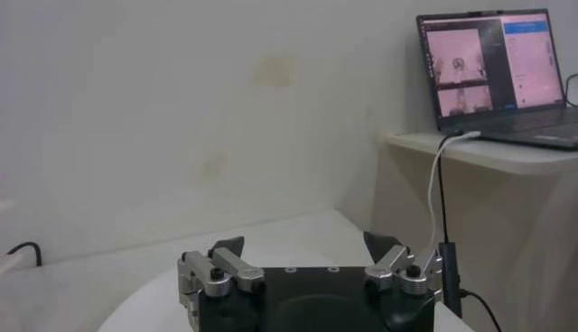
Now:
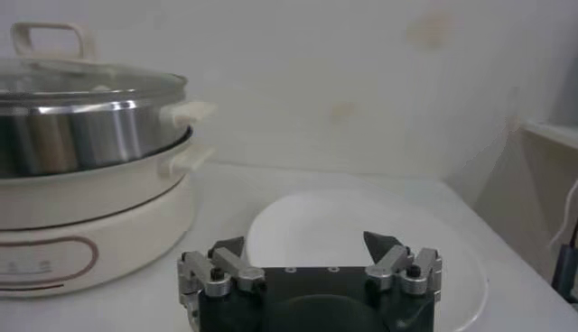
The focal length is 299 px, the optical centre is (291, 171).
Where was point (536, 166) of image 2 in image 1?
[408, 173]
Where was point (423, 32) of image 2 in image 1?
[269, 75]
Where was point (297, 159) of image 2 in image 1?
[176, 227]
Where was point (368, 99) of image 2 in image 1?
[235, 147]
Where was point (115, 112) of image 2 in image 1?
out of view
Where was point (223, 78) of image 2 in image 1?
[63, 158]
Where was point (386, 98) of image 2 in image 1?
[253, 143]
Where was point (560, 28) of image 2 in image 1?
[383, 54]
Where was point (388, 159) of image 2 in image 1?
[274, 201]
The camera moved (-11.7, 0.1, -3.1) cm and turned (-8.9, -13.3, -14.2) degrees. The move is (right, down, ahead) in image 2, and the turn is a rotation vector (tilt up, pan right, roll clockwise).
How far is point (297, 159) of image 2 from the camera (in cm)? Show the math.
Match in image 1: (176, 227)
Lens distortion: small
Without the rotation = (176, 227) rotated by (8.9, 13.3, 14.2) degrees = (247, 159)
Disparity in x = 247 - 297 = -50 px
Pixels from centre = 247 - 291 = -44 px
Depth = (focal length × move right - pixels from centre × move ahead) / disparity = (299 × (-11.7) - (-44) × (-3.1)) / (-50) = (-3498.3 - 136.4) / (-50) = -3634.7 / (-50) = 72.7 cm
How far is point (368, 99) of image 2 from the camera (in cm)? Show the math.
Match in image 1: (235, 147)
Lens distortion: small
Without the rotation = (235, 147) rotated by (8.9, 13.3, 14.2) degrees = (317, 96)
Disparity in x = 317 - 368 = -51 px
Pixels from centre = 317 - 291 = 26 px
Depth = (focal length × move right - pixels from centre × move ahead) / disparity = (299 × (-11.7) - 26 × (-3.1)) / (-51) = (-3498.3 - (-80.6)) / (-51) = -3417.7 / (-51) = 67.0 cm
